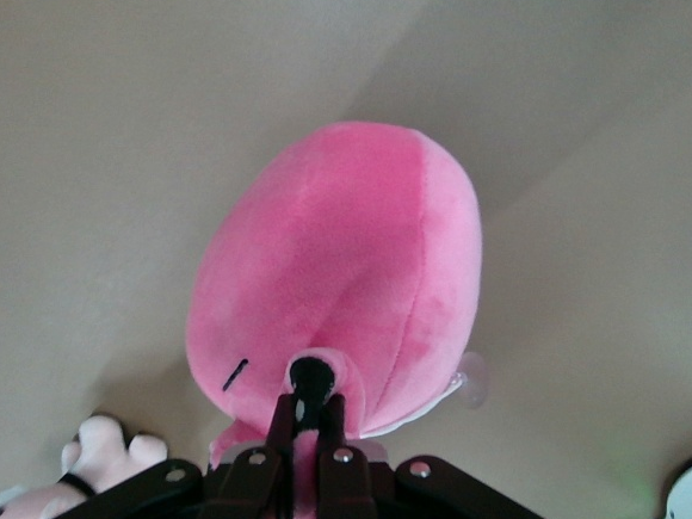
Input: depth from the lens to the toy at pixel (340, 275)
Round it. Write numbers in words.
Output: eighteen centimetres
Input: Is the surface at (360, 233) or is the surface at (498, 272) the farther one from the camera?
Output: the surface at (498, 272)
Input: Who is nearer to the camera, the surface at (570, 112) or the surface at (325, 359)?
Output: the surface at (325, 359)
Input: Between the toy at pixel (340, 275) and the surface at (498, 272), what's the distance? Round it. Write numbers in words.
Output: twenty-seven centimetres
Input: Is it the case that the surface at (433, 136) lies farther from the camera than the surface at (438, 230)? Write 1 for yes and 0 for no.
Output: 1
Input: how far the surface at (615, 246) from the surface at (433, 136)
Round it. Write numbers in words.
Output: nineteen centimetres
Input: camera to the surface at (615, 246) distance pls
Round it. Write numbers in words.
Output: forty centimetres
